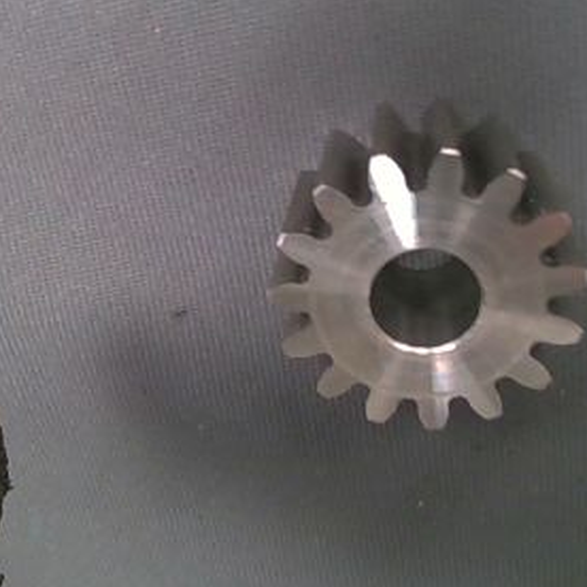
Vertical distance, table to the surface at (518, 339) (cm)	1.8
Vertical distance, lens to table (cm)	12.2
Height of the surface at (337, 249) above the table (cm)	1.8
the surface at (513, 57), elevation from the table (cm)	0.0
